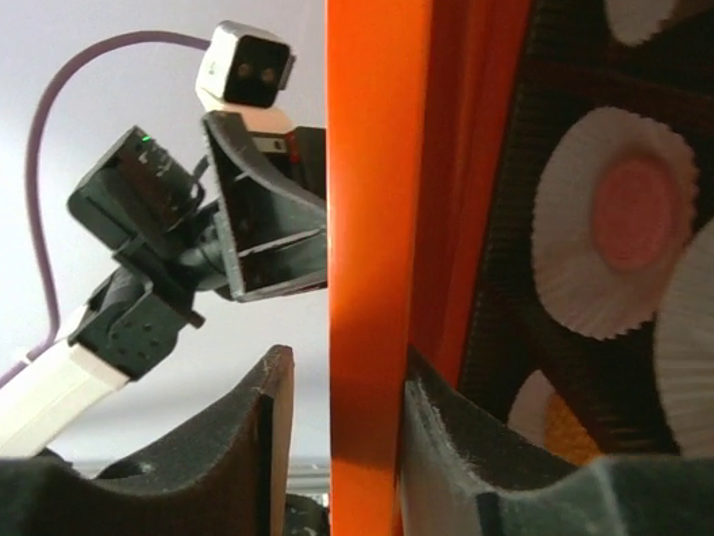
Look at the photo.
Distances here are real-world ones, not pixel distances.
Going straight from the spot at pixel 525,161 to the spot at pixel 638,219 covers 69 mm.
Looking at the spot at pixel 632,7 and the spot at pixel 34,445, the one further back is the spot at pixel 34,445.
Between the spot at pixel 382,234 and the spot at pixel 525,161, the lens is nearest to the spot at pixel 382,234.
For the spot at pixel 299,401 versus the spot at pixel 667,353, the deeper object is the spot at pixel 299,401.
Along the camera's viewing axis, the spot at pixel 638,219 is 232 mm out.
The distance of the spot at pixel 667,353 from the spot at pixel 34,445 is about 463 mm.
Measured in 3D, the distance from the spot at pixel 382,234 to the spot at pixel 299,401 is 826 mm.
